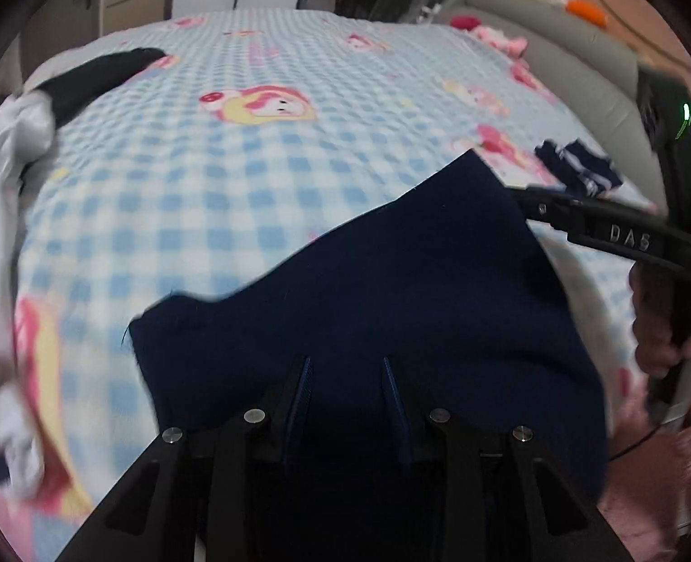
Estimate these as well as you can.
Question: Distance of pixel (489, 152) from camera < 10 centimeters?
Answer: nope

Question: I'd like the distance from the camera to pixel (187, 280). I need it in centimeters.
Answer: 12.3 centimeters

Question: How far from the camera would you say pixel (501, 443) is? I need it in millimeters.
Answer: 65 millimeters

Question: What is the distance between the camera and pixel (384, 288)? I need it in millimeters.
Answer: 142 millimeters

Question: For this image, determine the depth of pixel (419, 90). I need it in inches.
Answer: 15.0 inches

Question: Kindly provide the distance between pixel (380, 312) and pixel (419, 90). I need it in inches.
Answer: 16.9 inches

